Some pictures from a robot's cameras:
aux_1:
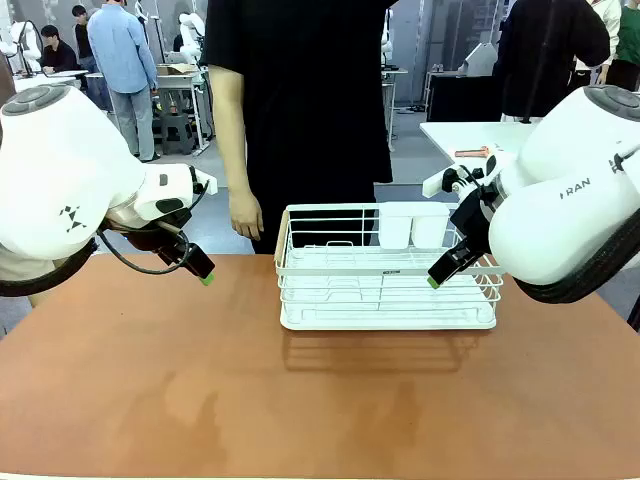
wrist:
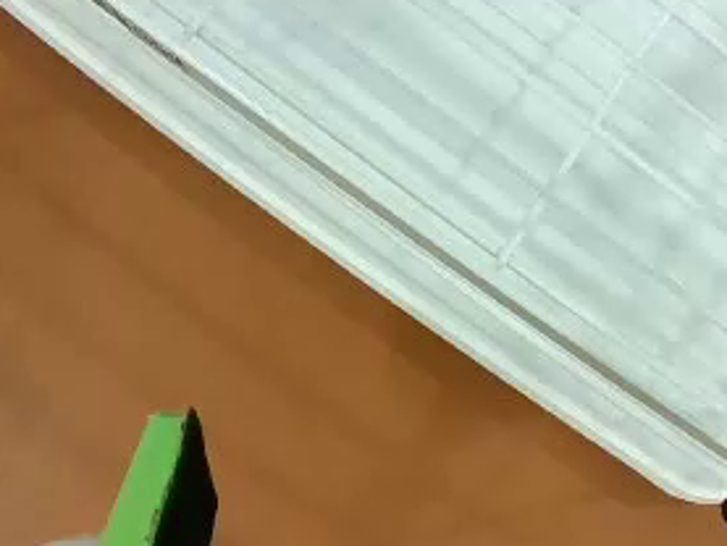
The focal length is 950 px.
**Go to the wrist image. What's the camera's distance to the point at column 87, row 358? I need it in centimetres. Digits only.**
30.8

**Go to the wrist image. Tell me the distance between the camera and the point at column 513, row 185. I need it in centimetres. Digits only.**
31.0

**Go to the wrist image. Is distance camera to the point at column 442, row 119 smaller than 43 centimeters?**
Yep.

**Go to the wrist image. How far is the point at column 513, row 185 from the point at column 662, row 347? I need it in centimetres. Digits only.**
7.5

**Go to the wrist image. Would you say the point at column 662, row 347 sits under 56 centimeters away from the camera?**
Yep.

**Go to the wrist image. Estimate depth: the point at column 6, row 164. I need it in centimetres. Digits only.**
30.8

